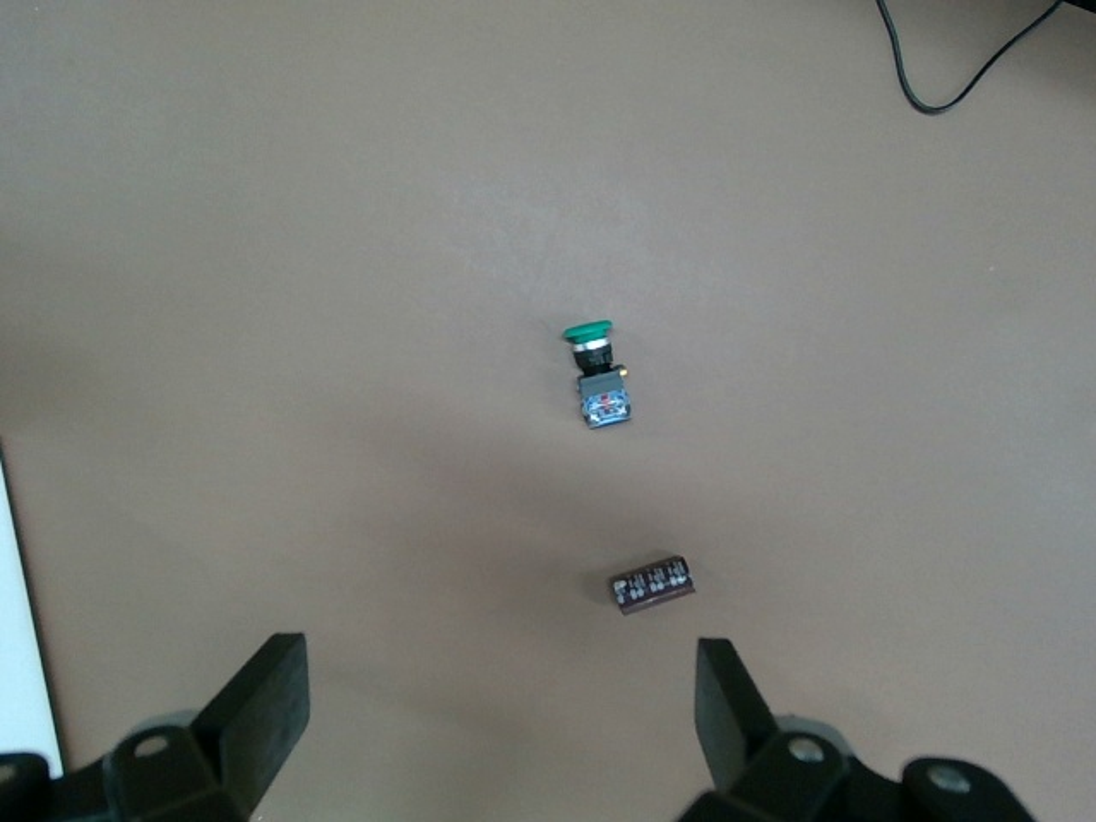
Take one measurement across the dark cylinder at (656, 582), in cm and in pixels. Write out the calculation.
Actual size ≈ 6.2 cm
Endpoints: (613, 596), (688, 572)
Size in the image = √((688 - 613)² + (596 - 572)²) = 79 px
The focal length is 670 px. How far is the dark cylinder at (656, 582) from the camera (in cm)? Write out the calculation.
Distance from the camera = focal length · actual size / size in the image = 670 · 6.2 / 79 = 52.6 cm
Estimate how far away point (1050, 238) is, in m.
0.51
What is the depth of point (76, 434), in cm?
54.3
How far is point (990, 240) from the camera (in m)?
0.51
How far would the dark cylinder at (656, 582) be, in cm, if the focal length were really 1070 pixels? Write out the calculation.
Distance from the camera = focal length · actual size / size in the image = 1070 · 6.2 / 79 = 84.0 cm
